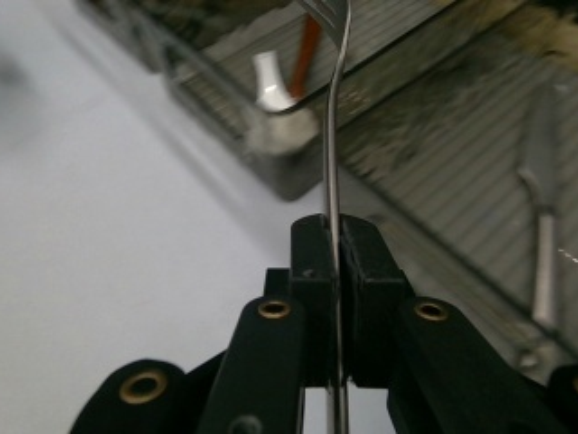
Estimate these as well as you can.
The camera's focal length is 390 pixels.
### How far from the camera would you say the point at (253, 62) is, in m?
The point at (253, 62) sits about 0.324 m away.

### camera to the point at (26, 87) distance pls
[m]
The camera is 0.328 m from the point at (26, 87).

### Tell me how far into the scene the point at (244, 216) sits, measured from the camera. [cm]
About 24.5 cm from the camera.

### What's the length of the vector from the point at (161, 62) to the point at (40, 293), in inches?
Roughly 6.6 in.

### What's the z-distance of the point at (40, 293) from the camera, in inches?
8.9 in, roughly.

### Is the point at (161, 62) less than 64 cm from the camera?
Yes

